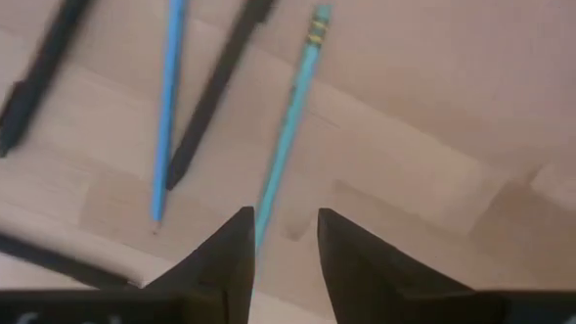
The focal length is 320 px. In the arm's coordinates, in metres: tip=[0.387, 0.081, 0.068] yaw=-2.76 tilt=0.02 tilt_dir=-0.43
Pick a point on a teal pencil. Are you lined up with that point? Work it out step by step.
Teal pencil: pixel (320, 21)
Where the gripper would land: (282, 151)
Offset right in the image ≈ 0.018 m
Offset up in the image ≈ 0.069 m
Image right, in the arm's axes = (cos(yaw), sin(yaw)) = (cos(-2.76), sin(-2.76)) = (-0.928, -0.372)
Image up, in the arm's axes = (-sin(yaw), cos(yaw)) = (0.372, -0.928)
Move = offset right · image right + offset up · image up = 0.018 · (-0.928, -0.372) + 0.069 · (0.372, -0.928) = (0.009, -0.071) m
New position = tip + move = (0.387, 0.081) + (0.009, -0.071) = (0.396, 0.010) m
Length of the move = √(0.009² + (-0.071)²) = 0.072 m
Lined up (within 0.02 m)? 0.072 ≥ 0.02, so no
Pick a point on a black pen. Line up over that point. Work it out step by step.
Black pen: pixel (257, 6)
Where the gripper would land: (282, 151)
Offset right in the image ≈ -0.014 m
Offset up in the image ≈ 0.076 m
Image right, in the arm's axes = (cos(yaw), sin(yaw)) = (cos(-2.76), sin(-2.76)) = (-0.928, -0.372)
Image up, in the arm's axes = (-sin(yaw), cos(yaw)) = (0.372, -0.928)
Move = offset right · image right + offset up · image up = -0.014 · (-0.928, -0.372) + 0.076 · (0.372, -0.928) = (0.041, -0.065) m
New position = tip + move = (0.387, 0.081) + (0.041, -0.065) = (0.428, 0.016) m
Length of the move = √(0.041² + (-0.065)²) = 0.077 m
Lined up to begin with (within 0.02 m)? 0.077 ≥ 0.02, so no
